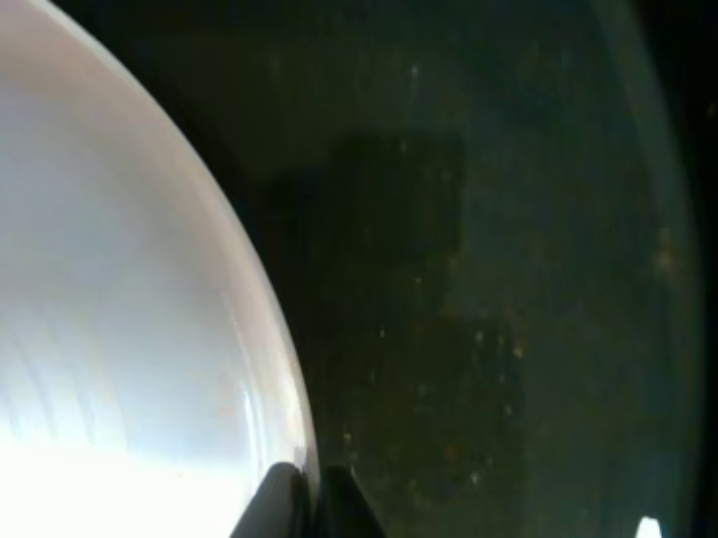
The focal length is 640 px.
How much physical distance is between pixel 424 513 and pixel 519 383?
0.096 ft

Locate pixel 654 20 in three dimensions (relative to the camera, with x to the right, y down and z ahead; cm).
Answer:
(4.5, -3.8, 10.1)

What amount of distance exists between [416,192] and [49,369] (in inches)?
2.80

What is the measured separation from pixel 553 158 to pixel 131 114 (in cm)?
7.0

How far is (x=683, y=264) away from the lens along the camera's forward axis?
108mm

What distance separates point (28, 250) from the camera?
105mm

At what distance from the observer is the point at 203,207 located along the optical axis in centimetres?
10.4

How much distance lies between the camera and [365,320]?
111 millimetres

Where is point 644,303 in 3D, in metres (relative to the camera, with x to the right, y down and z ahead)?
(0.047, 0.006, 0.110)

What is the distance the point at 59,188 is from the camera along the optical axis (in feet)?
0.34

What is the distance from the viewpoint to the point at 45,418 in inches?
4.25

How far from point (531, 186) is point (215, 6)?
0.06 meters

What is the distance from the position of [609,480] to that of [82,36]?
118 mm

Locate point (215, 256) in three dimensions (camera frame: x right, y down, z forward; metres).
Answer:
(-0.024, -0.002, 0.105)

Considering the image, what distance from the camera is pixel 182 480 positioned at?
10.9 centimetres

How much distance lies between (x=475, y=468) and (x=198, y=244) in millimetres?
62

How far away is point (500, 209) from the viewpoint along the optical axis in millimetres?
109

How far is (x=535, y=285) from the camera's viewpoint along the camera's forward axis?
0.11m
